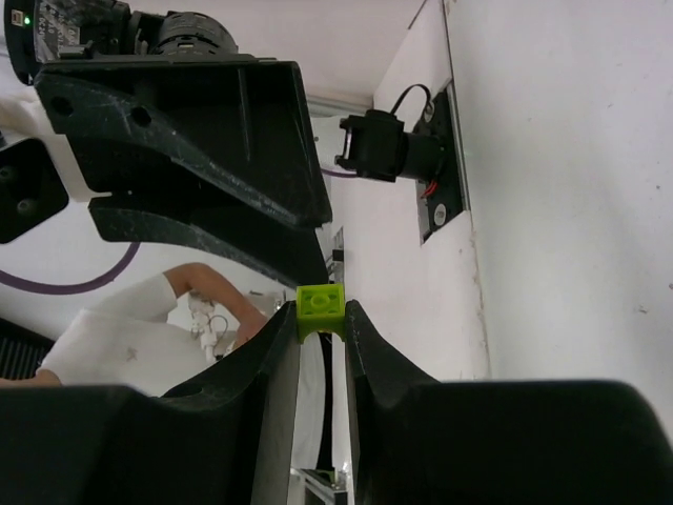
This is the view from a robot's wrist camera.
Operator: Given the point at x=350, y=65 and the point at x=410, y=289, return the one farther from the camera.
Robot: the point at x=350, y=65
Operator: So how far is the point at x=411, y=255 from the point at x=410, y=289? Give it in centimeters.
Robot: 5.5 centimetres
Operator: Tell me which of the point at x=416, y=259 and the point at x=241, y=235 is more distant from the lens.
Robot: the point at x=416, y=259
Operator: Please tell me the depth of the point at x=411, y=255 as seen from the camera. Give it in centimeters.
Robot: 65.6 centimetres
Operator: Does the camera see the point at x=224, y=390 at a greater distance than the point at x=644, y=245? Return a boolean.
Robot: false
Operator: how far apart the point at x=416, y=259 and the point at x=350, y=65
Give it in centimeters.
Robot: 43.0 centimetres
Operator: Taking depth into account, what's the distance between the point at x=241, y=235 and the point at x=644, y=245? Give it in centimeters.
Robot: 28.4 centimetres
